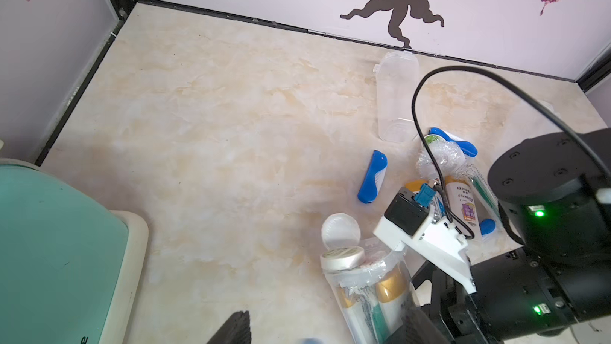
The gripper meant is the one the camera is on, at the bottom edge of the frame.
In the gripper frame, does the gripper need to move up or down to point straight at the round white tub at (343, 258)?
For pointing at the round white tub at (343, 258), the required vertical shift in gripper coordinates is down.

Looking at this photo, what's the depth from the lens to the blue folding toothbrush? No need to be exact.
The camera is separated from the blue folding toothbrush by 0.41 m.

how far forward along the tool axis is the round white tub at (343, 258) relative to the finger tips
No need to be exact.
Ignoring sideways offset, the round white tub is ahead of the fingertips along the gripper's axis by 0.12 m.

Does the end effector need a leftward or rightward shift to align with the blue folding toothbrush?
Horizontally, the blue folding toothbrush is offset from the gripper to the right.

